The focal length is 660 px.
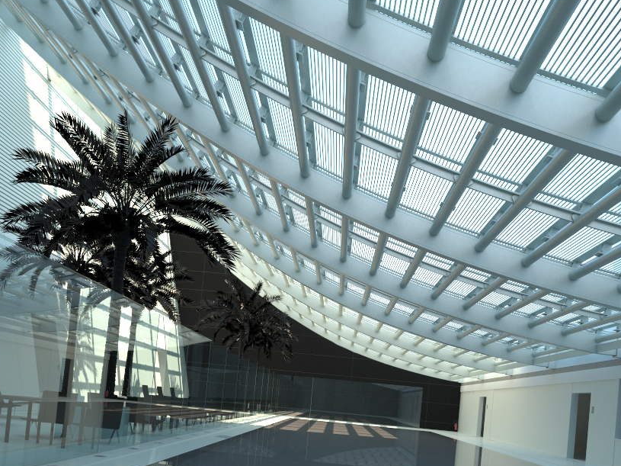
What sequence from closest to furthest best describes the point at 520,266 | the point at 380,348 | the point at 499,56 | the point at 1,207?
the point at 499,56, the point at 520,266, the point at 1,207, the point at 380,348

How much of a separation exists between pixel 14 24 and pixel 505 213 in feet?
57.1

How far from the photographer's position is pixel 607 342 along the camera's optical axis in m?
18.2

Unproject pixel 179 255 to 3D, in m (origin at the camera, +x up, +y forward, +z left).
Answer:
(-1.55, 45.74, 8.92)

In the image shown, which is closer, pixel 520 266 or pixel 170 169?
pixel 520 266

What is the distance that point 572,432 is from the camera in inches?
877

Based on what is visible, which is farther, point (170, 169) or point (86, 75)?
point (170, 169)

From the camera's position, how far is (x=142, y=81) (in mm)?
14752

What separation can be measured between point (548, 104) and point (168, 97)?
29.4ft

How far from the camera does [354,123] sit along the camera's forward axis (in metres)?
10.5

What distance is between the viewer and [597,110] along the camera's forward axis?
24.9 feet

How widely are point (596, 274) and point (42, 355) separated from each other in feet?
34.2

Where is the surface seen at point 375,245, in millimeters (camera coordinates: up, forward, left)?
(-322, 16921, -1610)

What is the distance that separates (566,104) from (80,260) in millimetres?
15966

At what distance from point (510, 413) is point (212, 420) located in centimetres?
1627

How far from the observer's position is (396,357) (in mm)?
36987

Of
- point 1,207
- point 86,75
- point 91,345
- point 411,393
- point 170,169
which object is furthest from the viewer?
point 411,393

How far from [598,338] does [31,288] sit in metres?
15.9

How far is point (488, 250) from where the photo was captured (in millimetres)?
13589

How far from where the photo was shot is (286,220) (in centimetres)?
1916

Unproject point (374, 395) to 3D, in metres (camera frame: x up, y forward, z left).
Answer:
(-10.25, 41.62, -4.14)

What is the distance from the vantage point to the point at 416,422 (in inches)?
1618
